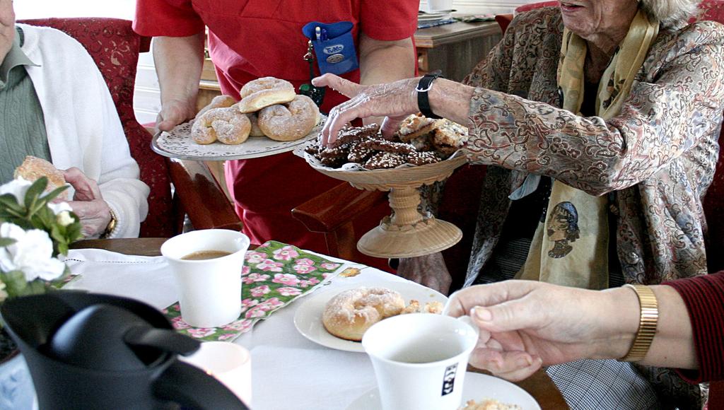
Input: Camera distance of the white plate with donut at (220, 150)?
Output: Approximately 1.99 meters
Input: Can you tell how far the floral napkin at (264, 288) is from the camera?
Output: Approximately 1.60 meters
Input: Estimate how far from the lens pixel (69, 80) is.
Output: Approximately 2.08 meters
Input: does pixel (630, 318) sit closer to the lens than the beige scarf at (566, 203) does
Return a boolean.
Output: True
